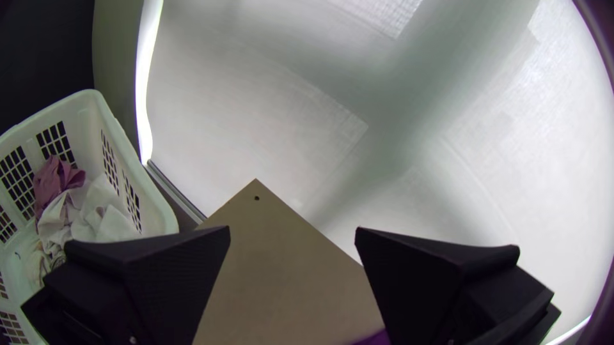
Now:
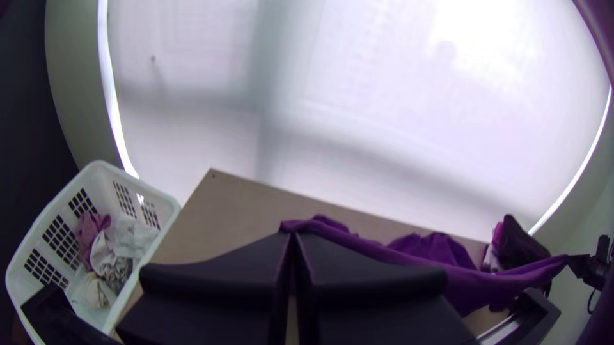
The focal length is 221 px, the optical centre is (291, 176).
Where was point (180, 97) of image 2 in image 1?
[254, 39]
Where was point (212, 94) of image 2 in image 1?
[318, 57]
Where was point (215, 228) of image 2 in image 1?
[228, 312]
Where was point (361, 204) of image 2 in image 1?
hidden
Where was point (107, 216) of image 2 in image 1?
[82, 172]
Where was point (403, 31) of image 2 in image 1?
out of view
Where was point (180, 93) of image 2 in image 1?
[258, 33]
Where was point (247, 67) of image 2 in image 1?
[412, 43]
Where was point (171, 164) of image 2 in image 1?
[195, 138]
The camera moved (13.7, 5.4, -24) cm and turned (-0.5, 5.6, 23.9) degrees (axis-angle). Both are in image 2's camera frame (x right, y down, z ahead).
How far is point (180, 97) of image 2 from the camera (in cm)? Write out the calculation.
In image 1: (254, 39)
Lens distortion: too large to triangulate
Depth by eye ≈ 48.8 cm
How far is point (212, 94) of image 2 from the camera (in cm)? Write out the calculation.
In image 1: (318, 57)
Lens distortion: too large to triangulate
Depth by eye ≈ 47.6 cm
